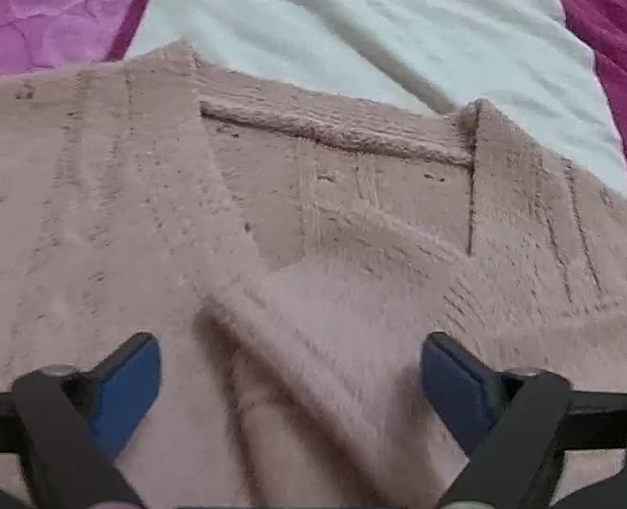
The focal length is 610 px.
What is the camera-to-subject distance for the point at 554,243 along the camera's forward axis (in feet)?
0.855

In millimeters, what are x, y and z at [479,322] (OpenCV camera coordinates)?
(61, 26, 218)

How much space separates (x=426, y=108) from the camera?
30.1cm

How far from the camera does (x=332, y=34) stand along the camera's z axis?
0.308m

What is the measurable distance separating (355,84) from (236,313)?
153 mm

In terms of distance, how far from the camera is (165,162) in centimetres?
22.4

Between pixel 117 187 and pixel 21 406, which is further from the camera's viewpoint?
pixel 117 187

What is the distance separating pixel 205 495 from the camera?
0.538 feet

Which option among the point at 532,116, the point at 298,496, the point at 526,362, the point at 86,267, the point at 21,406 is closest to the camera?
the point at 21,406

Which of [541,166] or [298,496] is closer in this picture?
[298,496]

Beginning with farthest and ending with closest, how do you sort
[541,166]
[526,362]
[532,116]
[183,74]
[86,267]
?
[532,116]
[541,166]
[183,74]
[526,362]
[86,267]

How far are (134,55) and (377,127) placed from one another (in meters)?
0.118

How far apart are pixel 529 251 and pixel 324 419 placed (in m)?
0.133

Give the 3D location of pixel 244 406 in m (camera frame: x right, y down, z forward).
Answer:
(-0.021, 0.047, 0.180)

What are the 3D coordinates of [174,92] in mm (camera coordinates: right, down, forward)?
(-58, -67, 240)

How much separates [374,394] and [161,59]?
16.5 cm

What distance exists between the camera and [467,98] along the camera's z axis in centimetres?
30.5

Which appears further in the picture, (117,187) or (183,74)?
(183,74)

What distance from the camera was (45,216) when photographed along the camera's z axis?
19.9 centimetres

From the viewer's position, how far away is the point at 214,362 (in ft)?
0.620

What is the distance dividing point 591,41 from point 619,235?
198 millimetres

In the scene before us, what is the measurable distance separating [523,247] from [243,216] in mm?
122

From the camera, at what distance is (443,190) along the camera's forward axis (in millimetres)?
265
